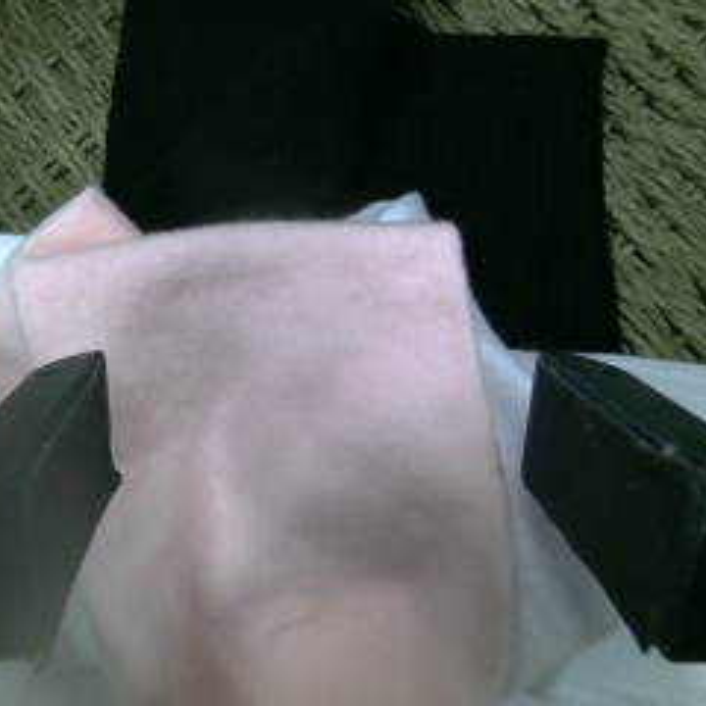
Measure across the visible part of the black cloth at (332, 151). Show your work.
Real size ≈ 12.2 cm
Edge pixels: (113, 111), (602, 201)
Size in pixels = √((602 − 113)² + (201 − 111)²) = 497 px
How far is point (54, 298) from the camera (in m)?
0.115
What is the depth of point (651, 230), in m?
0.149
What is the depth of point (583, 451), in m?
0.081
